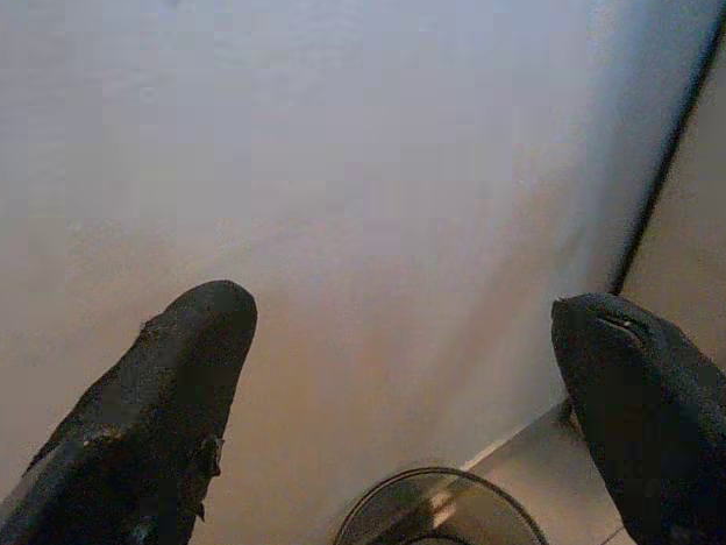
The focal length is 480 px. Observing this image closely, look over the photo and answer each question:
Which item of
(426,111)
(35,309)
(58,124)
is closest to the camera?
(58,124)

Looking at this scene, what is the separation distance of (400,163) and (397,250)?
71 mm

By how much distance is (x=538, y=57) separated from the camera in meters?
0.288

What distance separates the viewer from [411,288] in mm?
367

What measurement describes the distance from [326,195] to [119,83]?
11.3 cm

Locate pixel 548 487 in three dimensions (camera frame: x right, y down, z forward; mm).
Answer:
(315, 364, 797)

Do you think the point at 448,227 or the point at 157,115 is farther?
the point at 448,227

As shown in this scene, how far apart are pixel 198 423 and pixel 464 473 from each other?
0.638 meters

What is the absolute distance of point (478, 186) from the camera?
1.101 ft

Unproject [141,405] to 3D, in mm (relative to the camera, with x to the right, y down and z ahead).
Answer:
(-29, 17, 62)

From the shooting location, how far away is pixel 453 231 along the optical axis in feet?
1.154

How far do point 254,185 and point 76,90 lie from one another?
0.082m

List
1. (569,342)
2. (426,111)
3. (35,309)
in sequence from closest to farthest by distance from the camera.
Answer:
1. (569,342)
2. (35,309)
3. (426,111)

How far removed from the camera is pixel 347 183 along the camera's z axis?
26.2 cm

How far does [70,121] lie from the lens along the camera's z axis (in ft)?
0.565

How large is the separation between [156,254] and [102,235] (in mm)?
25

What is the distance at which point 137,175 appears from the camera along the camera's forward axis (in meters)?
0.196

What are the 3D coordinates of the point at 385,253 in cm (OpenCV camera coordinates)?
(1.6, -1.3, 32.2)

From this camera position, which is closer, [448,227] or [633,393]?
[633,393]

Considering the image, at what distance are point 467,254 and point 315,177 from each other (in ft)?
0.579

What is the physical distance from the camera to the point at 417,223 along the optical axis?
321mm

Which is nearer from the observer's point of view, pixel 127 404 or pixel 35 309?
pixel 127 404

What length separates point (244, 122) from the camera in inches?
8.19
